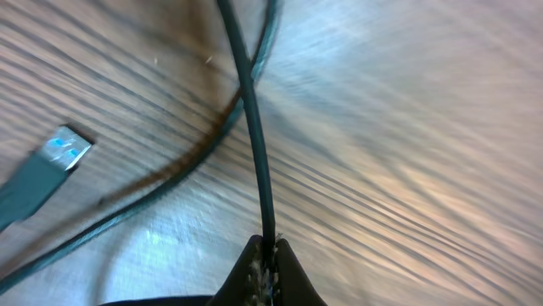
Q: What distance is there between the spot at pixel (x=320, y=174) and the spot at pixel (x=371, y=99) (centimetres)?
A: approx. 4.2cm
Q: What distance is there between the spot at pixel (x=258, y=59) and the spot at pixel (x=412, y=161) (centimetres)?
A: approx. 9.2cm
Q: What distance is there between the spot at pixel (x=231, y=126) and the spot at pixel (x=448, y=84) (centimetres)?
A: approx. 10.4cm
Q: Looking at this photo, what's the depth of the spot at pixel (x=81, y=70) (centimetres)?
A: approx. 10.0cm
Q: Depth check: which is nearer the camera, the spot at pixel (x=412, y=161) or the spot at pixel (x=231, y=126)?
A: the spot at pixel (x=231, y=126)
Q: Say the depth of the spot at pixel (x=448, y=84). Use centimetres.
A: approx. 12.9cm
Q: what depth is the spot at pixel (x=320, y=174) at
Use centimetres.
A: approx. 13.1cm
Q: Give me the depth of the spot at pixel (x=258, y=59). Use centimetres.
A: approx. 11.0cm
